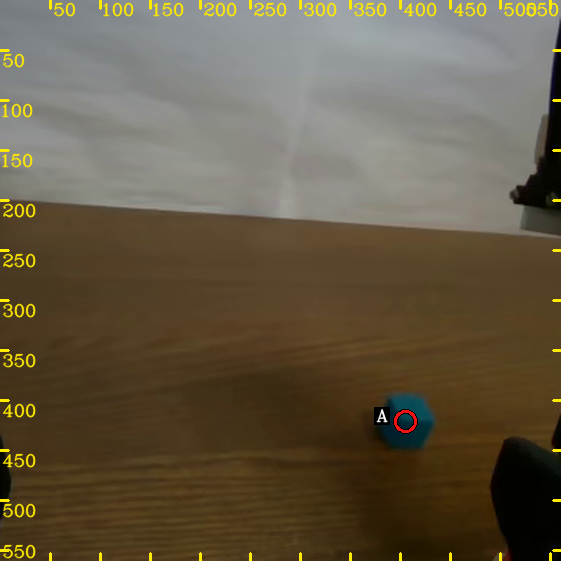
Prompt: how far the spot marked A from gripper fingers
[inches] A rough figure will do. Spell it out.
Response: eleven inches

